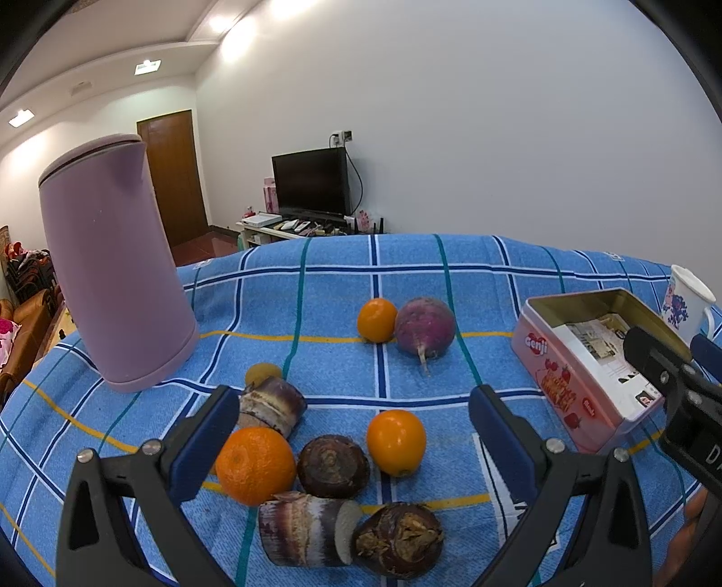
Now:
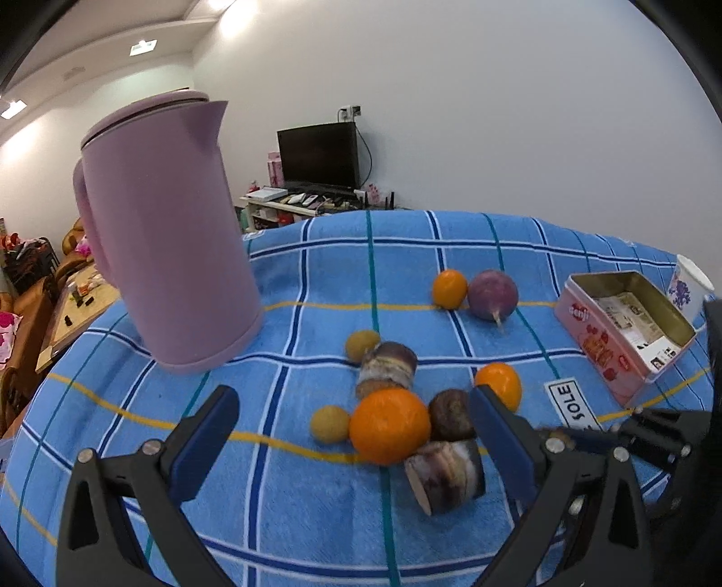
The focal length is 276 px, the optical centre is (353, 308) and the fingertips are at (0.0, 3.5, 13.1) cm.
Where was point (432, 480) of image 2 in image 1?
[269, 527]
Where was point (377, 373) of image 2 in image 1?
[244, 407]
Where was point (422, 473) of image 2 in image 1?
[263, 518]
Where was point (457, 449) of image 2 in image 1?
[313, 504]
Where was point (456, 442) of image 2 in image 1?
[319, 497]
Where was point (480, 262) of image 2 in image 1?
[423, 288]
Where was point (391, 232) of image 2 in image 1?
[325, 259]
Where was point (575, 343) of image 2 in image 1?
[531, 382]
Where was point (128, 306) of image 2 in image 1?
[80, 331]
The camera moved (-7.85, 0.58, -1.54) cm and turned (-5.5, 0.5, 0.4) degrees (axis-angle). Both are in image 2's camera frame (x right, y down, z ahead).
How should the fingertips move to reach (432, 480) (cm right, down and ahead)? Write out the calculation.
Same point in image 1: (269, 527)
Lens distortion: too large to triangulate
Depth ≈ 11.2 cm
Right of the camera ≈ 3.9 cm
Down from the camera ≈ 8.3 cm
Offset = (right, down, depth) - fingertips = (3.9, 8.3, 11.2) - (0.0, 3.5, 13.1) = (3.9, 4.8, -1.9) cm
Is that point where the fingertips would close? no
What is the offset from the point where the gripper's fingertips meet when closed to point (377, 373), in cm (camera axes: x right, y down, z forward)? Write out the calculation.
Same point in image 1: (244, 407)
Lens distortion: too large to triangulate
Depth ≈ 17.1 cm
Right of the camera = (x - centre x) × depth / focal length = (377 - 353) × 17.1 / 276 = 1.5 cm
Down from the camera = (y - centre y) × depth / focal length = (373 - 308) × 17.1 / 276 = 4.0 cm
Offset = (right, down, depth) - fingertips = (1.5, 4.0, 17.1) - (0.0, 3.5, 13.1) = (1.5, 0.5, 4.0) cm
Is that point where the fingertips would close? no
